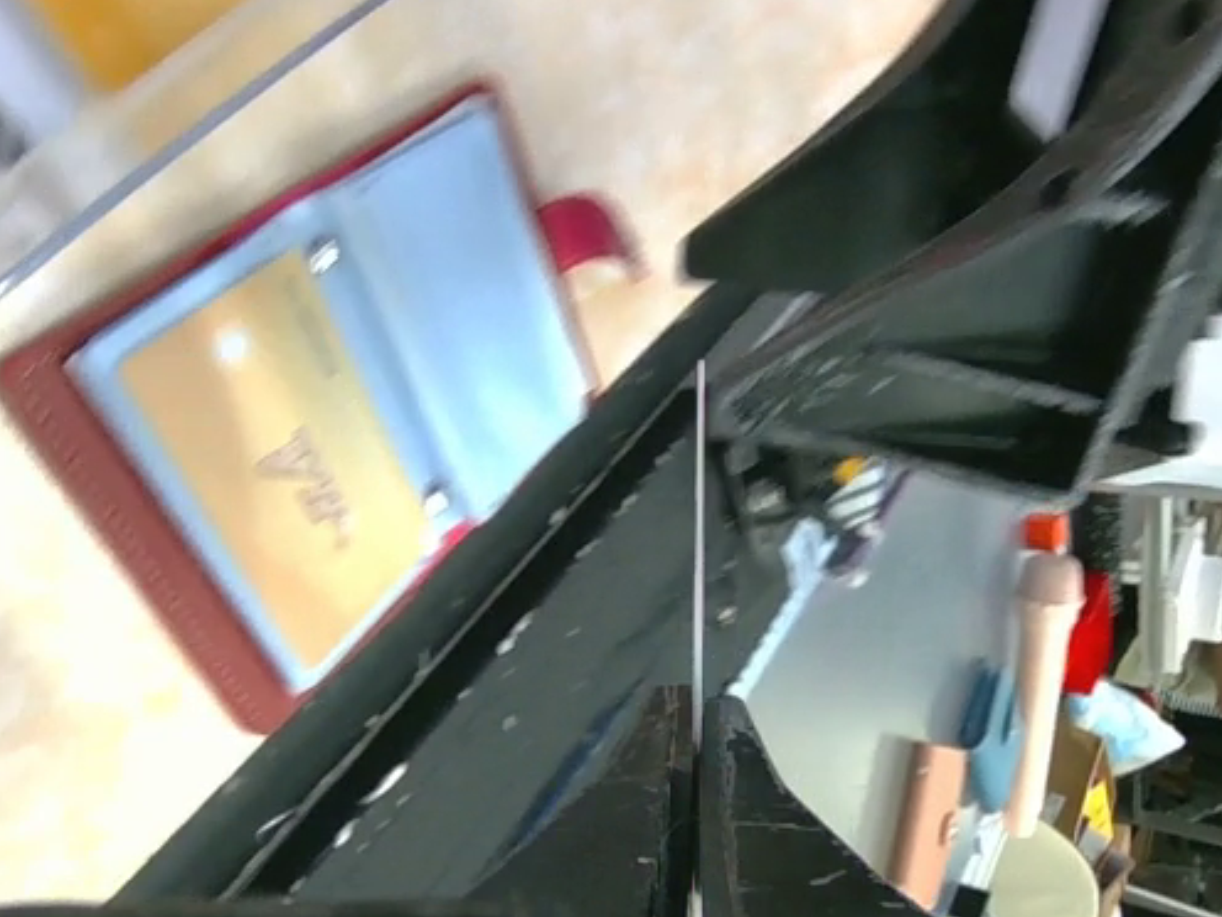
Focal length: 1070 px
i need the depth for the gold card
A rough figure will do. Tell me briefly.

24 centimeters, roughly.

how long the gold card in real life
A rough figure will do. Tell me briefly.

Roughly 8 centimeters at its longest.

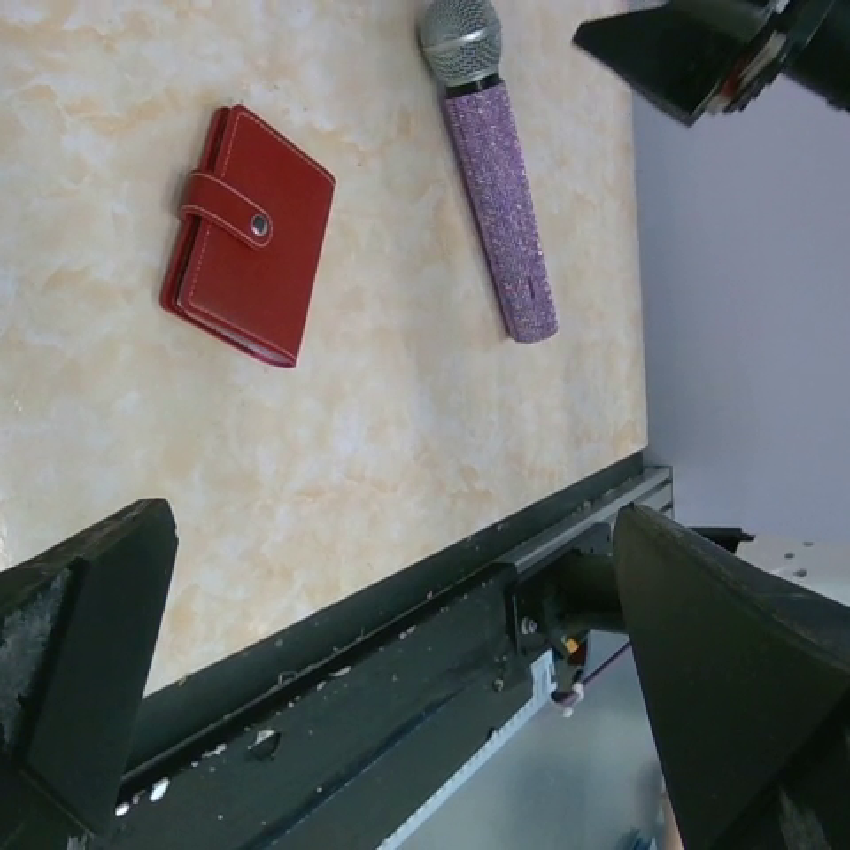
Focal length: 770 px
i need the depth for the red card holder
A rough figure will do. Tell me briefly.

36 centimeters, roughly.

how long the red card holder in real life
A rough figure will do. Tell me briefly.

Roughly 11 centimeters at its longest.

